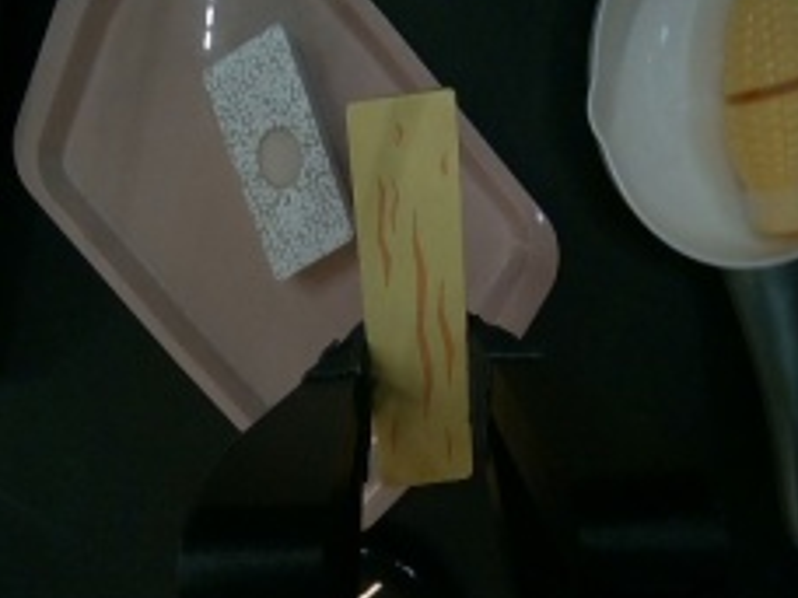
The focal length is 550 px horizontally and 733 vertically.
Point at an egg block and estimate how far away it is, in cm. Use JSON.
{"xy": [414, 278], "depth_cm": 12.4}
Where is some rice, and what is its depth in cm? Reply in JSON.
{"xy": [285, 148], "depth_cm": 21.6}
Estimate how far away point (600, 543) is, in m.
0.071
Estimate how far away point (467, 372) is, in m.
0.128
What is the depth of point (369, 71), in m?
0.228
